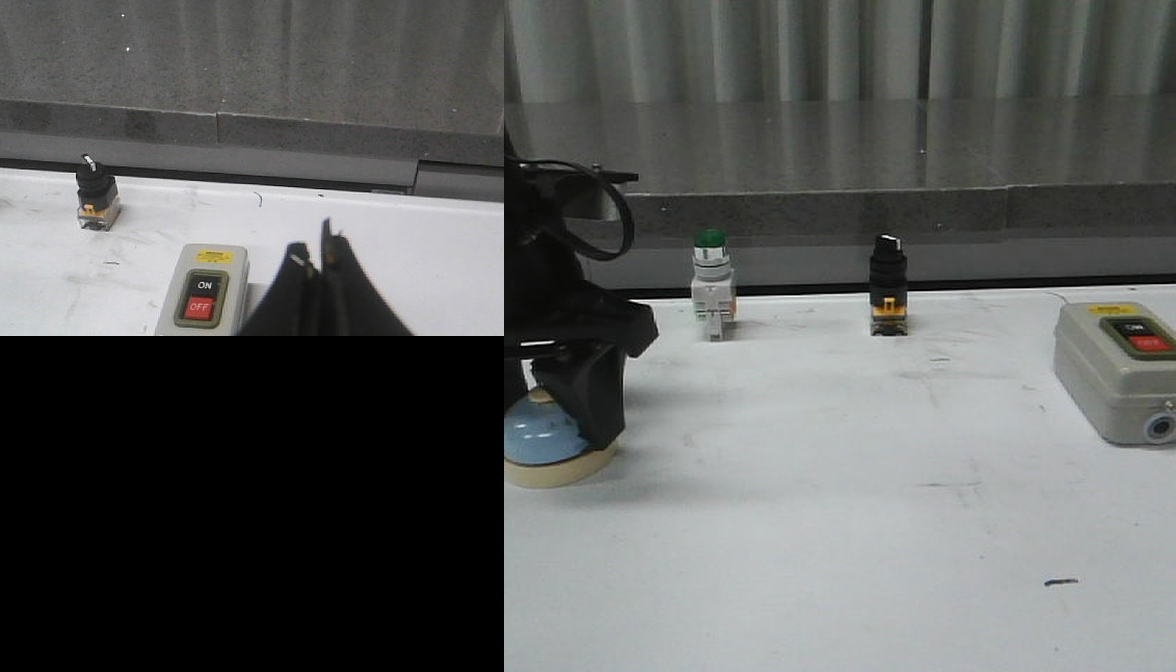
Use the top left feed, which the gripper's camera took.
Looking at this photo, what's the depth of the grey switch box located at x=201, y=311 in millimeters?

~373 mm

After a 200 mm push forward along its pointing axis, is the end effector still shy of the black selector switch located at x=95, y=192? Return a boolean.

True

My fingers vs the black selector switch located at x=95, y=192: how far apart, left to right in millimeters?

Left by 209 mm

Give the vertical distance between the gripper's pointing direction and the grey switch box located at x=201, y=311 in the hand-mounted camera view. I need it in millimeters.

Down by 177 mm

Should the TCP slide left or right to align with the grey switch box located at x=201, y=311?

Left

